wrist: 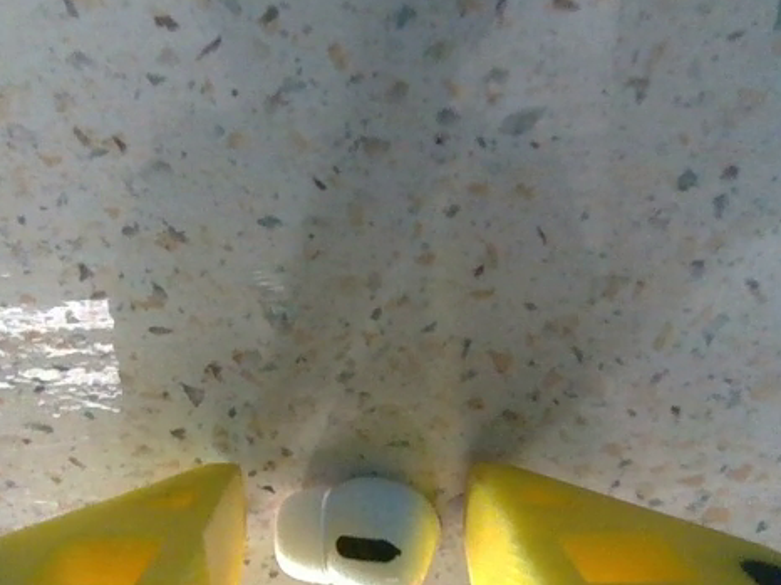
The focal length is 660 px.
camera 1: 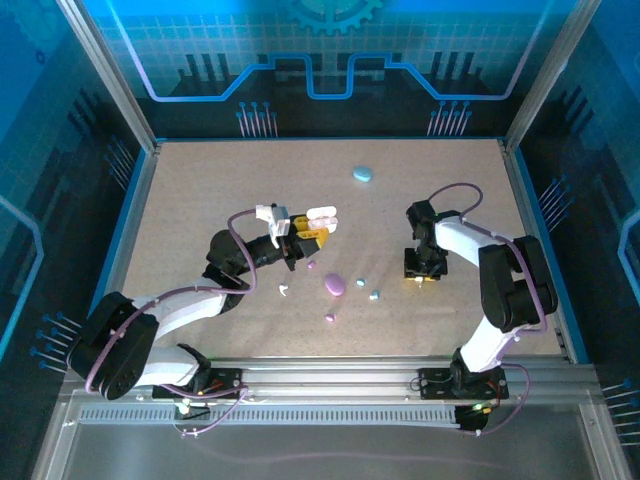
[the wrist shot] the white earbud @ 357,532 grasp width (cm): 2.1
